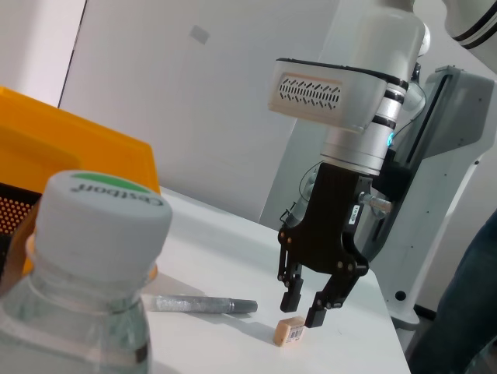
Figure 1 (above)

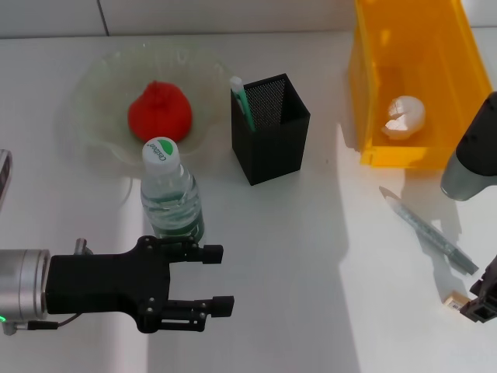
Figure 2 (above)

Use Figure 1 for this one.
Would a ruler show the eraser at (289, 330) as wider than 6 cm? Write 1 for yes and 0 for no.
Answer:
0
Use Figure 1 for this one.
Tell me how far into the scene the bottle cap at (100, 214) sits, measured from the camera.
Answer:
~10.7 cm.
